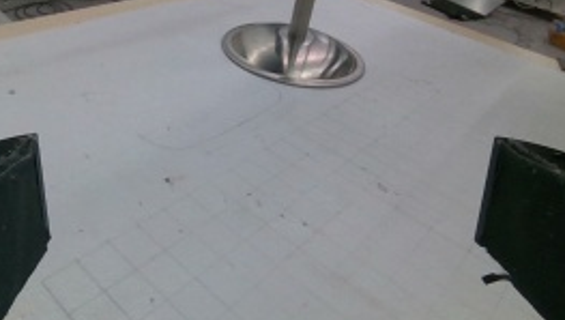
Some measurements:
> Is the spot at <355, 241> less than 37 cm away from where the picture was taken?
Yep
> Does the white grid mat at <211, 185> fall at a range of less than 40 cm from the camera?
Yep
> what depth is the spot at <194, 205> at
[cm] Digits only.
27.6
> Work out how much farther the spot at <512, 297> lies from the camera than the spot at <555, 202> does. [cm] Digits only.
19.3
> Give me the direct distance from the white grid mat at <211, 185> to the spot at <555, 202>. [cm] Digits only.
22.8
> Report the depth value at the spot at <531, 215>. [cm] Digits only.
9.0
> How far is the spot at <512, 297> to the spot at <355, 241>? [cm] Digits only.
8.6
